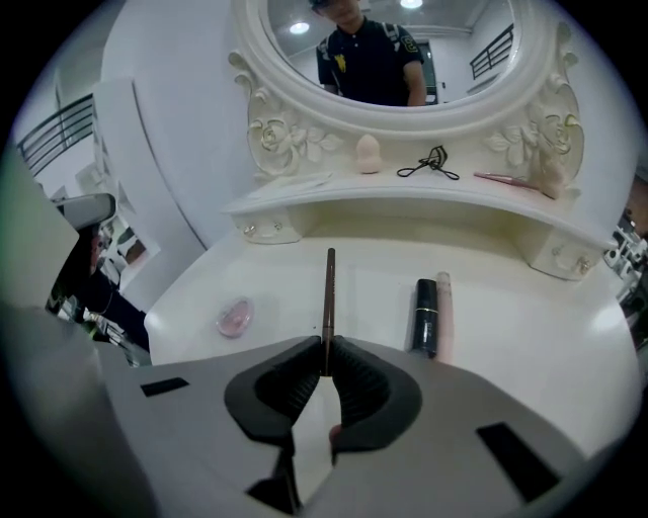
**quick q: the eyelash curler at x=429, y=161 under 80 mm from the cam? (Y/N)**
N

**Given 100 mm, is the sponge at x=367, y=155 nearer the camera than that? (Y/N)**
N

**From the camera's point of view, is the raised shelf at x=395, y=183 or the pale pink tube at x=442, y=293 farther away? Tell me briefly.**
The more distant is the raised shelf.

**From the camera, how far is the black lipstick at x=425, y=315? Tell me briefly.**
I'd estimate 115 mm.

